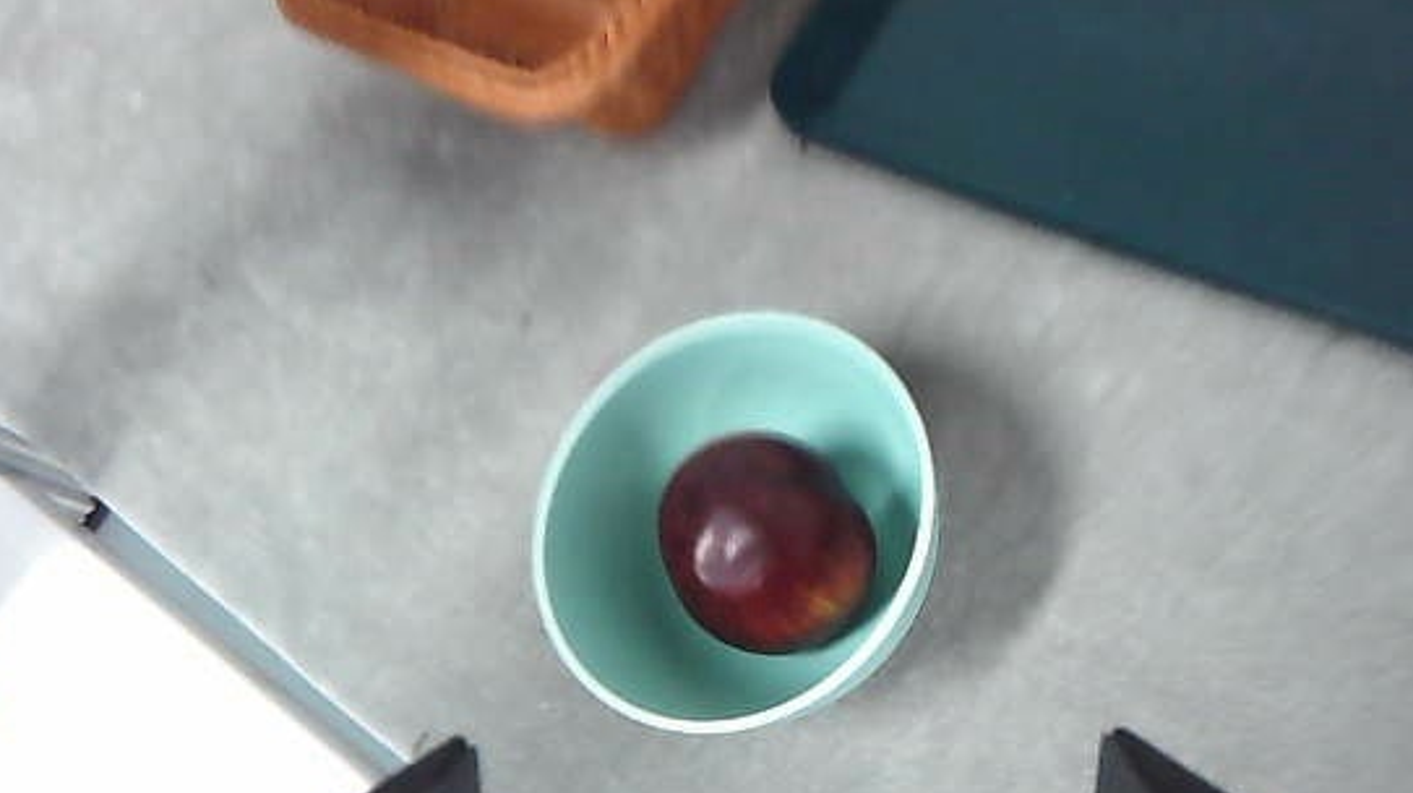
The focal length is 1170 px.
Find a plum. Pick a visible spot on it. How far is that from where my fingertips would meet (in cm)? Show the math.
Where the fingertips would meet: pixel (796, 772), depth ≈ 12.3 cm
Plum: pixel (762, 541), depth ≈ 31.1 cm
Forward = object depth − fingertip depth = 31.1 − 12.3 = 18.8 cm
Right of the fingertips ≈ -0.8 cm
Down from the fingertips ≈ -1.6 cm
Total distance = √(forward² + right² + down²) = √(18.8² + (-0.8)² + (-1.6)²) = 18.9 cm
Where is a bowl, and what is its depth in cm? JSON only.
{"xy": [616, 624], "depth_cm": 35.1}
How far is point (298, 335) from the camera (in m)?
0.485
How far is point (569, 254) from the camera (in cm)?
44.4
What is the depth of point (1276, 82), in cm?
35.4
